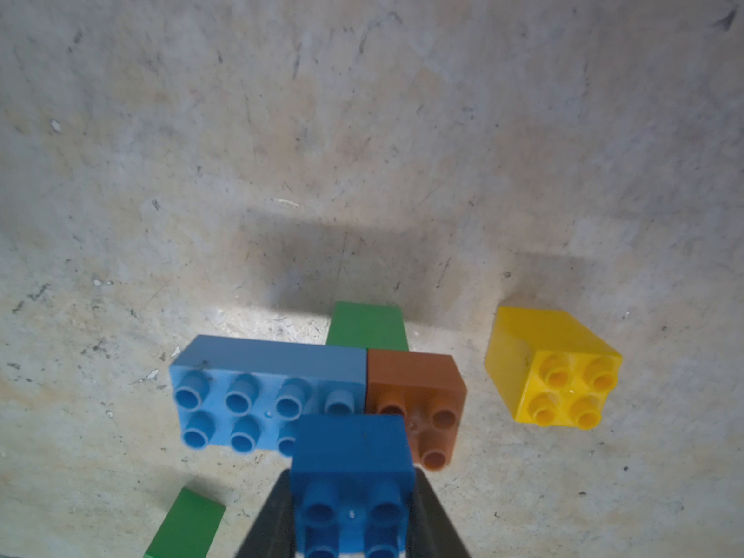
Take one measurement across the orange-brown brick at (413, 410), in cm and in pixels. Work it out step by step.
True size: about 3.1 cm
Opposite edges: (365, 406), (462, 415)
Apparent size = sqrt((462 - 365)^2 + (415 - 406)^2) = 97 px
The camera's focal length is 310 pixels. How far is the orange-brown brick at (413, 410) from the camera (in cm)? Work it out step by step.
Distance from the camera = focal length * true size / apparent size = 310 * 3.1 / 97 = 9.9 cm
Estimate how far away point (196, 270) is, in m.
0.151
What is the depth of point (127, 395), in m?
0.182
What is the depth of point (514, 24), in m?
0.111
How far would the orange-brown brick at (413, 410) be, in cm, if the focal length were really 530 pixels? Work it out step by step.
Distance from the camera = focal length * true size / apparent size = 530 * 3.1 / 97 = 16.9 cm
